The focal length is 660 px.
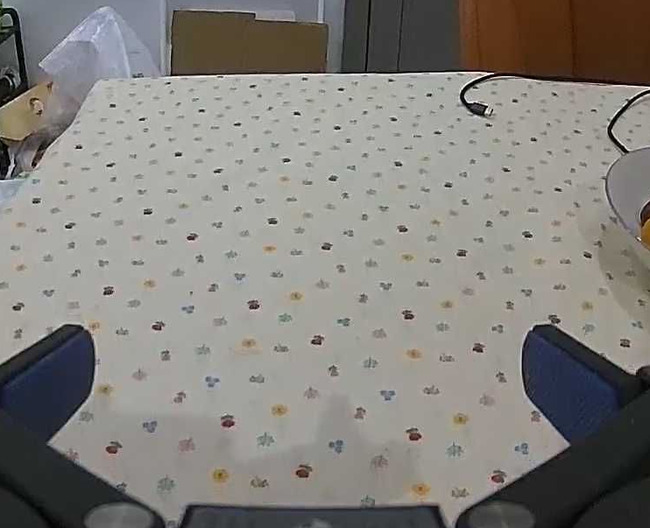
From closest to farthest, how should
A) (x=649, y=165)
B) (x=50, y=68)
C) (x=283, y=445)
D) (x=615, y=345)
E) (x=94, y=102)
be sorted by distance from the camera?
(x=283, y=445)
(x=615, y=345)
(x=649, y=165)
(x=94, y=102)
(x=50, y=68)

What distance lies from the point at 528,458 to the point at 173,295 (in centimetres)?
22.1

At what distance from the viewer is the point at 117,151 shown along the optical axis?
1.709ft

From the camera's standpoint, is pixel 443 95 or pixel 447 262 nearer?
pixel 447 262

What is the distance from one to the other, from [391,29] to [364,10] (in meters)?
0.098

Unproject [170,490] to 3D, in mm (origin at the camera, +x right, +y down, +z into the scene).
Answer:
(-68, 103, 275)

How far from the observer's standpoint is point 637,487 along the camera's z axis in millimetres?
66

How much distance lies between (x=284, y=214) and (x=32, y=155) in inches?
60.47

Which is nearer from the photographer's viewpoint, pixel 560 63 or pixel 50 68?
pixel 560 63

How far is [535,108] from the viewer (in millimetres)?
624

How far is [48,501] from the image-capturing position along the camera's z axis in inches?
2.53

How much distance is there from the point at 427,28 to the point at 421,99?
1302 millimetres

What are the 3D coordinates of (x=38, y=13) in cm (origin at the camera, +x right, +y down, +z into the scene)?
(-87.6, -74.0, 173.5)

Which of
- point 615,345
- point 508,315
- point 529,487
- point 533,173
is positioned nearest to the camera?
point 529,487

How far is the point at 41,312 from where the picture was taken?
0.361m

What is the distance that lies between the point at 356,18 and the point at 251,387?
5.389 feet

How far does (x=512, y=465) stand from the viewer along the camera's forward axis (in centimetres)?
29.1

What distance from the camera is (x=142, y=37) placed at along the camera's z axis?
179.9cm

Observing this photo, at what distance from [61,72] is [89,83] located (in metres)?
0.087

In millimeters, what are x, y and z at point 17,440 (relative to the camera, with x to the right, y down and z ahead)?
(-39, 24, 75)

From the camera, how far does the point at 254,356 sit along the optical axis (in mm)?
347

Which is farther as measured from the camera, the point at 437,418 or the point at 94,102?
the point at 94,102

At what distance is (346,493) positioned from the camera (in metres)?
0.280
